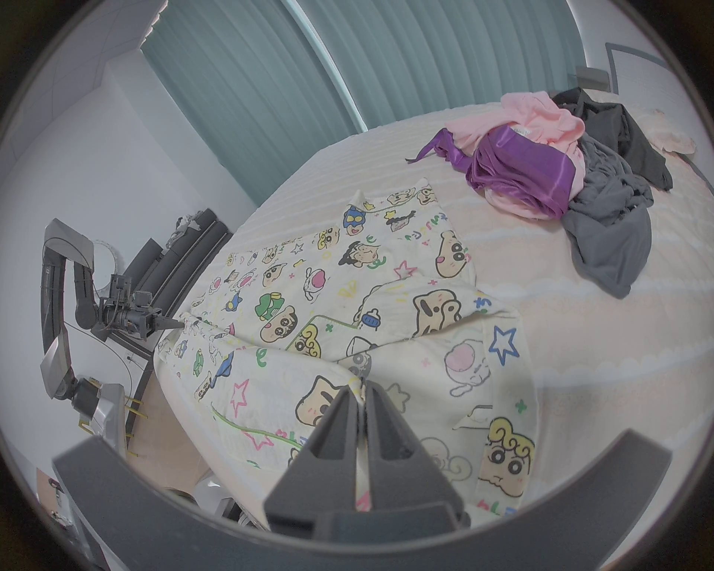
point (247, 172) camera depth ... 176 cm
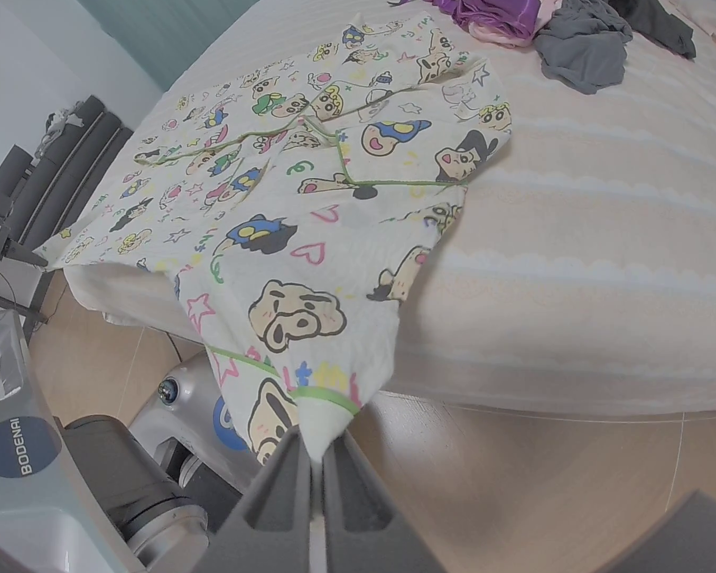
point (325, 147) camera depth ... 21 cm
